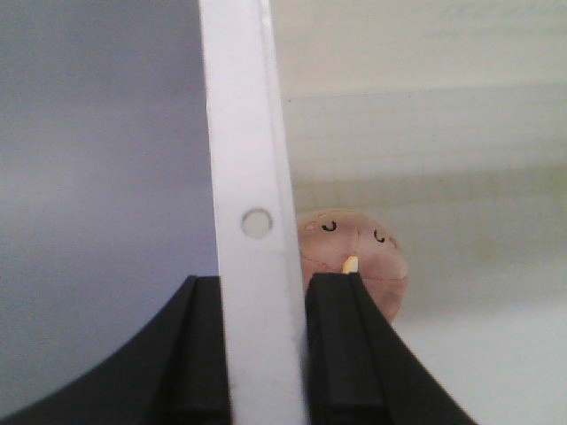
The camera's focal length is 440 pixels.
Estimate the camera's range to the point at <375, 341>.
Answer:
3.3 in
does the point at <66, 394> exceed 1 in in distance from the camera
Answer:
yes
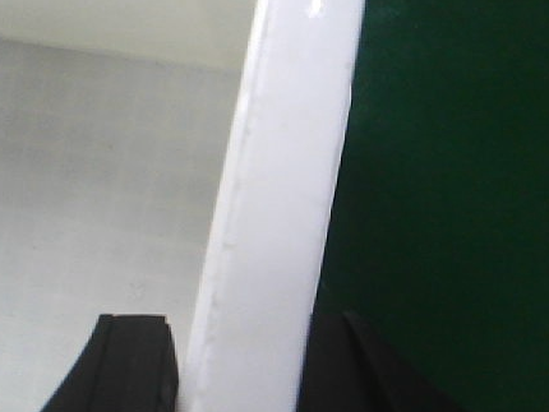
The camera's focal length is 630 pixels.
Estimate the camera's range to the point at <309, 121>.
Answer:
4.0 in
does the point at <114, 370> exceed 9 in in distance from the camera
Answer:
no
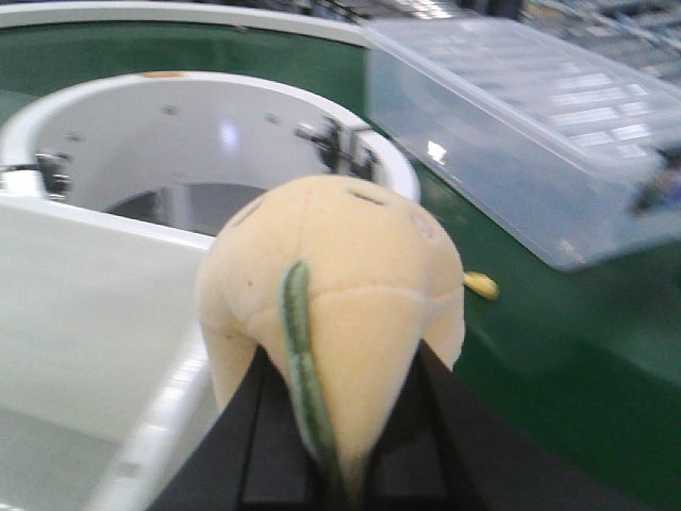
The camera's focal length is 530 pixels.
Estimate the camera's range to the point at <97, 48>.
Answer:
48.8 in
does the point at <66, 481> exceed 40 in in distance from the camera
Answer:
no
